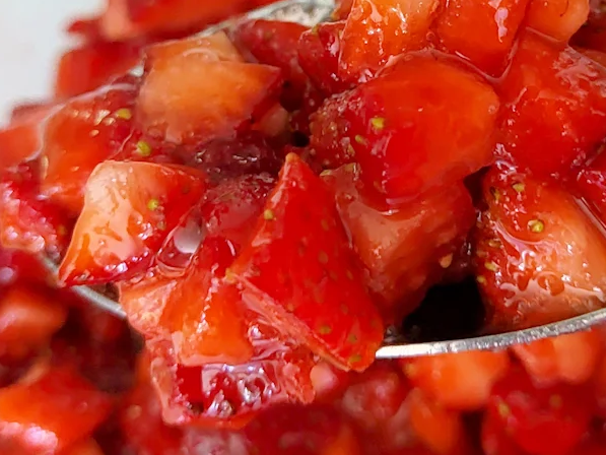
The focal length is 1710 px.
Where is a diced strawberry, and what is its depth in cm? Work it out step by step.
Pixel: (309, 273)
Edges: (284, 159), (345, 367)
Apparent size = sqrt((345 - 284)^2 + (367 - 159)^2) = 217 px
True size: about 1.7 cm
Depth = focal length * true size / apparent size = 1710 * 1.7 / 217 = 13.4 cm
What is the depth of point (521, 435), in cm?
17.4
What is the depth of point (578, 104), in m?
0.141
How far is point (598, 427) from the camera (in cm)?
17.9
